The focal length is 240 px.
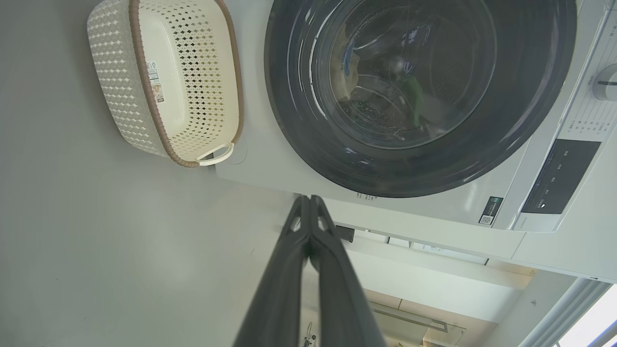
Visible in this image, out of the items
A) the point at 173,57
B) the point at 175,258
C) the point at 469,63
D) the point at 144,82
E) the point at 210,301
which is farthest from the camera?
the point at 210,301

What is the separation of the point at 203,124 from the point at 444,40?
50.3 centimetres

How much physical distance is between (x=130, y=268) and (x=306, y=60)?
53.3 cm

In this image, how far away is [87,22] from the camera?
1.033ft

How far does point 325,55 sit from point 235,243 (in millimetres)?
700

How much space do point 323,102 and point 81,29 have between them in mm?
411

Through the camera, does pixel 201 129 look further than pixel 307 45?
Yes

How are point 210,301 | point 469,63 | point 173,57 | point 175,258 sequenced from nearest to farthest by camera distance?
point 469,63, point 173,57, point 175,258, point 210,301

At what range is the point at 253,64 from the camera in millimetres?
469

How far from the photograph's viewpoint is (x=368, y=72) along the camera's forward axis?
0.456m

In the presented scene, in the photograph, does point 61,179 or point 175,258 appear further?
point 175,258

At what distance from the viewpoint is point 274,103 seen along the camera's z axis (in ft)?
1.457

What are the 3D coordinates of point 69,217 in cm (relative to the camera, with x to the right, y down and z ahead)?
(-36.9, 7.4, 34.6)

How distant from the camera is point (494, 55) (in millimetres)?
359

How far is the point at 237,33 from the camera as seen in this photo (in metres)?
0.452

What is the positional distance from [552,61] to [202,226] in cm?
79.9

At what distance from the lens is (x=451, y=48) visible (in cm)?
38.5

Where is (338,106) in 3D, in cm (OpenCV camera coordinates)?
(6.2, -13.0, 48.8)

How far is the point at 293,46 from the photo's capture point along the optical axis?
420 mm

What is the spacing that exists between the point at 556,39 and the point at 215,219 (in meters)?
0.830

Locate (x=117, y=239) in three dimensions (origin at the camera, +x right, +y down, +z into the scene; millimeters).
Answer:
(-354, 131, 425)

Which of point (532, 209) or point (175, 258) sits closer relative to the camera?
point (532, 209)

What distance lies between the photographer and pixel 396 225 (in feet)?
4.219
